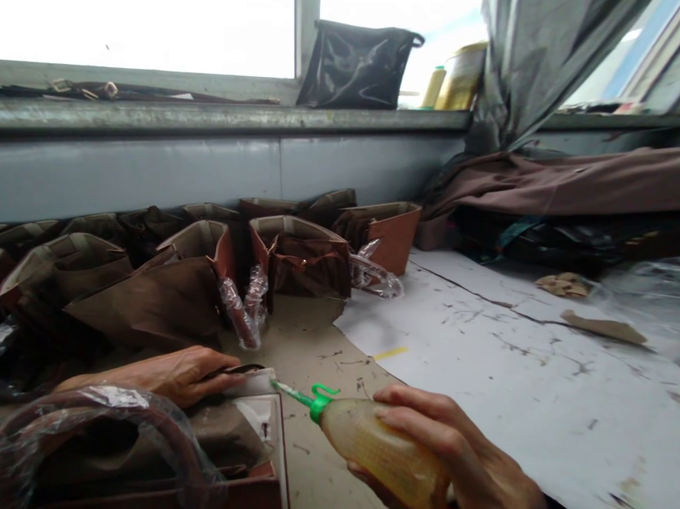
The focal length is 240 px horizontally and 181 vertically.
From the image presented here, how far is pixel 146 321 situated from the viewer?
265 mm

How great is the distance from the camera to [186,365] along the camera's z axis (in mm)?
183

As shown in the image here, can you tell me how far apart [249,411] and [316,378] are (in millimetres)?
165

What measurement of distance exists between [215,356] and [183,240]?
0.327m

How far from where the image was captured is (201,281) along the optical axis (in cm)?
36.1

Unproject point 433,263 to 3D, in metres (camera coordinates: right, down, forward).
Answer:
(0.261, 0.039, 0.814)

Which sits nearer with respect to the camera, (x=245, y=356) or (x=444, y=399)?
(x=444, y=399)

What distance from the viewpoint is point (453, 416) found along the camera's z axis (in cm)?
16.5

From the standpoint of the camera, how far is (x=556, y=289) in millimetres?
683

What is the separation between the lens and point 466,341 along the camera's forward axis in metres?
0.487

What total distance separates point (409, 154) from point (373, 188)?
22.1 centimetres

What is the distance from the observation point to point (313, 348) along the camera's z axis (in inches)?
16.31

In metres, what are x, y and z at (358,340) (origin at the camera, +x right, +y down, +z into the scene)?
(0.031, 0.206, 0.451)

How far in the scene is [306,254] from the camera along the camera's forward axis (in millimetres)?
483

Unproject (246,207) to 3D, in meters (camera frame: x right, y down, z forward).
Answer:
(-0.287, -0.198, 0.710)

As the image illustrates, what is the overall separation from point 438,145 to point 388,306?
1.034 m

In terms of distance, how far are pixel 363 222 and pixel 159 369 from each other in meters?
0.508

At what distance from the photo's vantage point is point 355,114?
0.663 m

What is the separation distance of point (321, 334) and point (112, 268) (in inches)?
15.15
